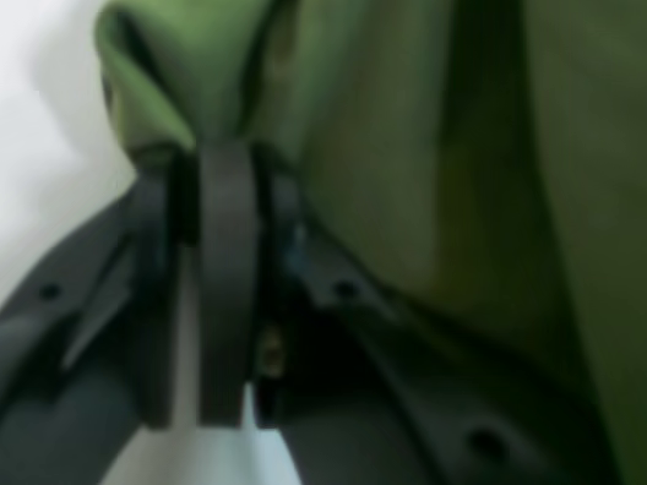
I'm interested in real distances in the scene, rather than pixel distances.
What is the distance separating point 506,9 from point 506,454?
0.269 ft

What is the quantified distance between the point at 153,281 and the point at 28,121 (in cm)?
5.0

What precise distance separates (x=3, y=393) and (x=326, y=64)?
7.7cm

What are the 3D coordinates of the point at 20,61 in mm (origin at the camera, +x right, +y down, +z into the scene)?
(-56, -34, 115)

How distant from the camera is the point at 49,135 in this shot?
11.5cm

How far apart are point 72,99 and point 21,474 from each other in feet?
0.243

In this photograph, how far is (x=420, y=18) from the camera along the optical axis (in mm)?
115

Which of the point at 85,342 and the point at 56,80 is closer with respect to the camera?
the point at 85,342

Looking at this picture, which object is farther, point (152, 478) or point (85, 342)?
point (152, 478)

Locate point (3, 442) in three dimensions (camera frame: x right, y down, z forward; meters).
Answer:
(-0.031, 0.020, 0.061)

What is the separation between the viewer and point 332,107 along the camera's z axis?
4.73 inches

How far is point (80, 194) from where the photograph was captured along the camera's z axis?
0.115 meters

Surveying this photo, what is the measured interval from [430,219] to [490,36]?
3.3cm

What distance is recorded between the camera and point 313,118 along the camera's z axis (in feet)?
0.393

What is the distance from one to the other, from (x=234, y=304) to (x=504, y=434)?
39mm

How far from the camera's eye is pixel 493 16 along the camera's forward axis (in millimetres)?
120

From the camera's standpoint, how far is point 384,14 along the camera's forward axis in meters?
0.116

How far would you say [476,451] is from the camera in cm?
6.8

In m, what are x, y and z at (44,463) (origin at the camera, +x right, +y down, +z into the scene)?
(-0.031, 0.025, 0.071)

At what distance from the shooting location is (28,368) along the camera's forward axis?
0.225 ft
